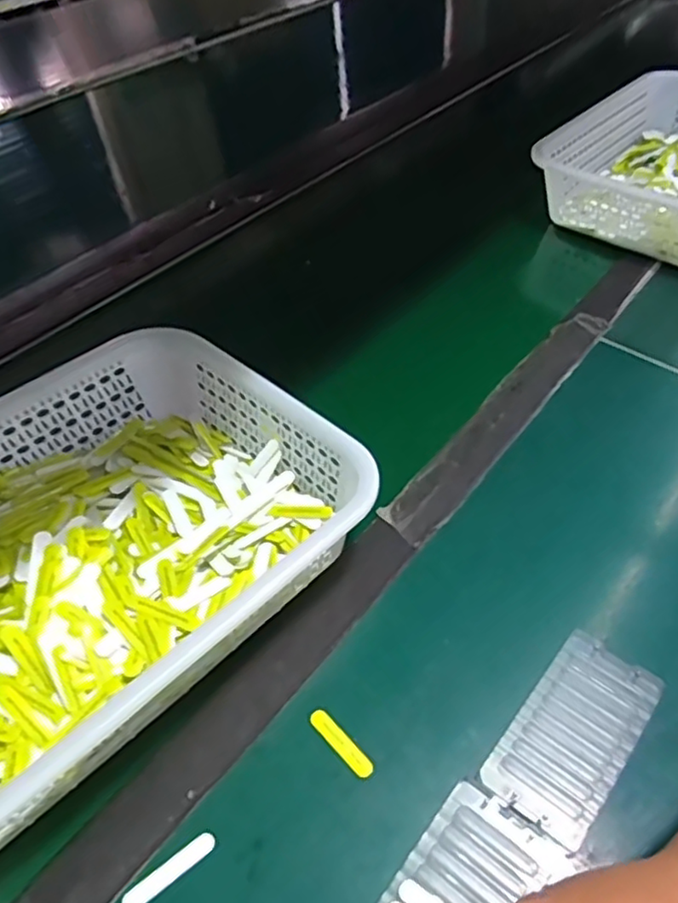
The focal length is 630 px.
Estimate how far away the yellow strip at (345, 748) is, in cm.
38.6
